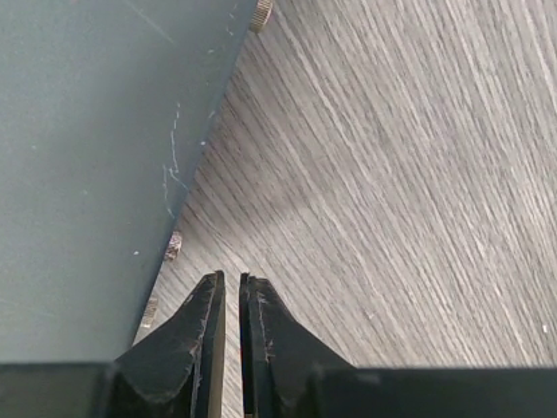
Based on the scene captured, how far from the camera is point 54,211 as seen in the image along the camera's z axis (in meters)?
0.12

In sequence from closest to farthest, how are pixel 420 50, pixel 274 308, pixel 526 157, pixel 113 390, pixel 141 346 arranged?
1. pixel 113 390
2. pixel 141 346
3. pixel 274 308
4. pixel 420 50
5. pixel 526 157

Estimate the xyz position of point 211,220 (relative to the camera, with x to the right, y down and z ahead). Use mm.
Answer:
(-22, 4, 173)

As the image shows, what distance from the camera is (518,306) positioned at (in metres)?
0.21

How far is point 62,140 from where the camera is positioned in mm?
114

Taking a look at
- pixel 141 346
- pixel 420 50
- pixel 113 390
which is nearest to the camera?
pixel 113 390

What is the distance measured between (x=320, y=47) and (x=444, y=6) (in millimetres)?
40

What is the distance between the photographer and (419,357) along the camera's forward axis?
0.700 feet

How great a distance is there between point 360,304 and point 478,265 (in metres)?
0.05

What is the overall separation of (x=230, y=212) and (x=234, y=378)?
0.07 metres

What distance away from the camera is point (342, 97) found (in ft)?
0.54

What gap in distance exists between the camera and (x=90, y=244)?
0.13 metres

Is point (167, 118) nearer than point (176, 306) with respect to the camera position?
Yes

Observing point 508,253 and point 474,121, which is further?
point 508,253

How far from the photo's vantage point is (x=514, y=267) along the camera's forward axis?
20.5 cm

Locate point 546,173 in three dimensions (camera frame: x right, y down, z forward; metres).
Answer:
(0.095, -0.012, 0.191)

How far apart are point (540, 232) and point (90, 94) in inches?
6.61

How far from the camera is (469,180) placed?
0.611 ft

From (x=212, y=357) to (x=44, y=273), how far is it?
5.0 centimetres

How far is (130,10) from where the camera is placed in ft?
0.35

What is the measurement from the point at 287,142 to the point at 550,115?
9.1 cm

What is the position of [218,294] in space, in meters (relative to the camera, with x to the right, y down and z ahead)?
(-0.015, 0.021, 0.128)

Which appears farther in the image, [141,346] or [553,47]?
[553,47]
